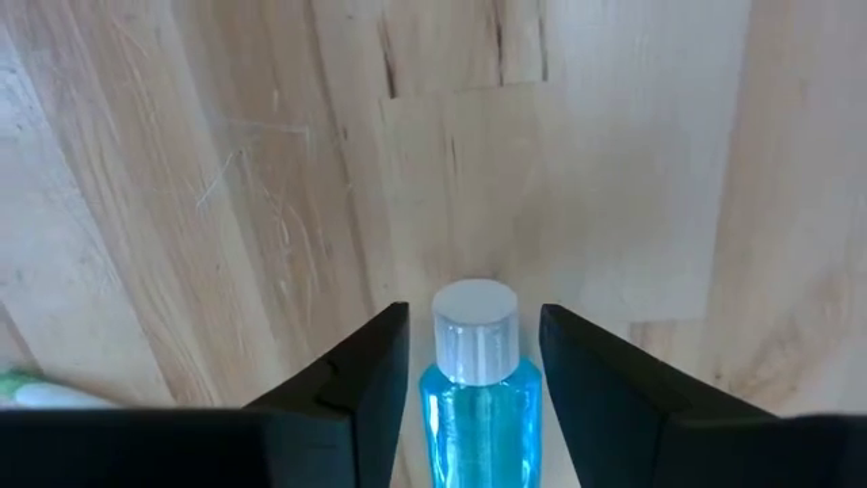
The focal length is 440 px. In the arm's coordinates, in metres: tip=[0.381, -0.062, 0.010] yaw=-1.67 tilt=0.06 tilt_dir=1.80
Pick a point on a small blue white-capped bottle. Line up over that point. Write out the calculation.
Small blue white-capped bottle: at (481, 405)
Where the gripper would land: (476, 321)
Error right in the picture ~ 0.002 m
Error up in the picture ~ -0.023 m
Picture right, in the arm's axes = (cos(yaw), sin(yaw)) = (cos(-1.67), sin(-1.67)) = (-0.099, -0.995)
Picture up, in the arm's axes = (-sin(yaw), cos(yaw)) = (0.995, -0.099)
Move = error right * picture right + error up * picture up = 0.002 * (-0.099, -0.995) + (-0.023) * (0.995, -0.099) = (-0.023, 0.000) m
New position = tip + move = (0.381, -0.062) + (-0.023, 0.000) = (0.358, -0.062) m
Length of the move = sqrt((-0.023)**2 + 0.000**2) = 0.023 m
Already lined up (within 0.02 m)? 0.023 >= 0.02, so no
